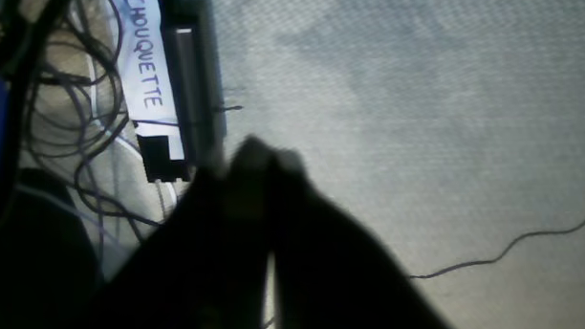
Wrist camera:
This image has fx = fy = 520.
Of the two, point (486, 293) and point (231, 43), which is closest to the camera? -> point (231, 43)
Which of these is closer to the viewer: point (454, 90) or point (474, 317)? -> point (454, 90)
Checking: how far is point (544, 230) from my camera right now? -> 0.826 metres
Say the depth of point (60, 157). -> 0.740 metres
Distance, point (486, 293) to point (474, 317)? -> 0.062 metres
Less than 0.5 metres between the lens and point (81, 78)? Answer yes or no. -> no
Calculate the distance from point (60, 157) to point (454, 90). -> 0.549 metres
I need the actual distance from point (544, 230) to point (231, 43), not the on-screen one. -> 0.549 metres
